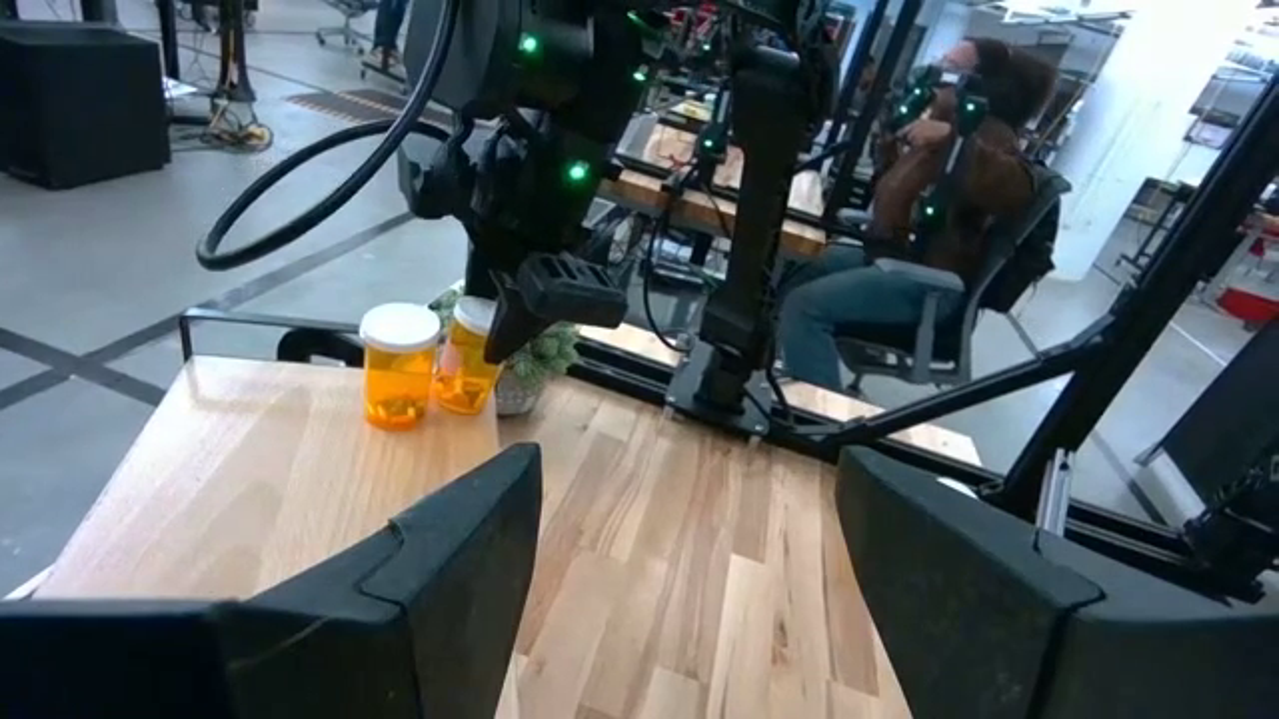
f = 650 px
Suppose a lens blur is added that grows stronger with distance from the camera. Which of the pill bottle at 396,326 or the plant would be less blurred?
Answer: the pill bottle
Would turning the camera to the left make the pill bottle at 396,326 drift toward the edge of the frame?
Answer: no
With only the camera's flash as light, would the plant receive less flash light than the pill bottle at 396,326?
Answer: yes
